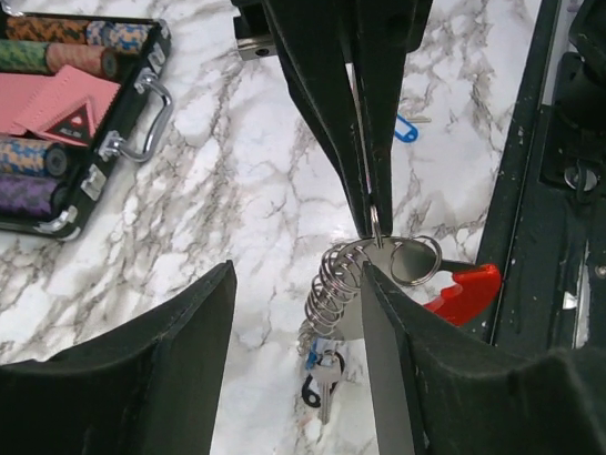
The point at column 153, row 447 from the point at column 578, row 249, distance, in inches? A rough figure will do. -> Roughly 16in.
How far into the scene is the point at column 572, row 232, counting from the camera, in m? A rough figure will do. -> About 0.40m from the camera.
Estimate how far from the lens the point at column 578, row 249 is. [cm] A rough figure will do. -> Roughly 39cm from the viewpoint.
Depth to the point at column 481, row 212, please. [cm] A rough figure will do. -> It's roughly 41cm from the lens.
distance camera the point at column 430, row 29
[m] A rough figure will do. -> That's 0.55m.
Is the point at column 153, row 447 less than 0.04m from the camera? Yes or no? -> no
